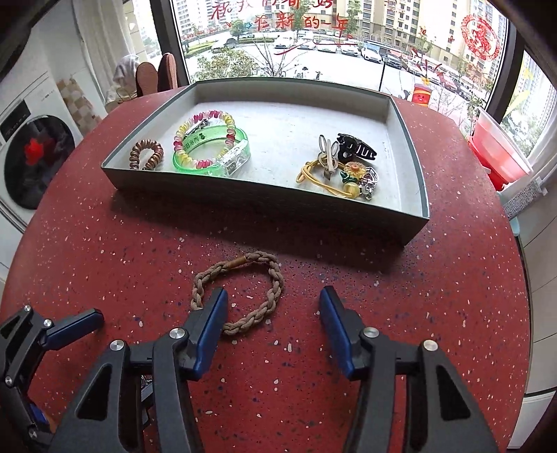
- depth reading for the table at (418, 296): 12.2 cm.
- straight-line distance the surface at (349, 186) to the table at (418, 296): 9.7 cm.
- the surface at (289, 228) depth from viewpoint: 15.3 cm.
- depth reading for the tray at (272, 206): 14.3 cm.
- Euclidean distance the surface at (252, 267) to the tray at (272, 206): 4.3 cm.
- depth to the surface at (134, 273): 14.0 cm.
